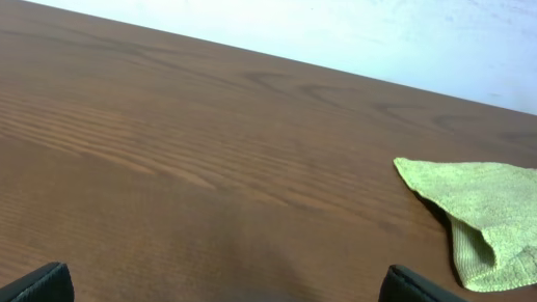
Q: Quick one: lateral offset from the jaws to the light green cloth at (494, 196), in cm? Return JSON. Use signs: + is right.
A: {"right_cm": 31.5}
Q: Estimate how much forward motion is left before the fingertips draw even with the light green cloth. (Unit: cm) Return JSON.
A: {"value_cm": 26.0}
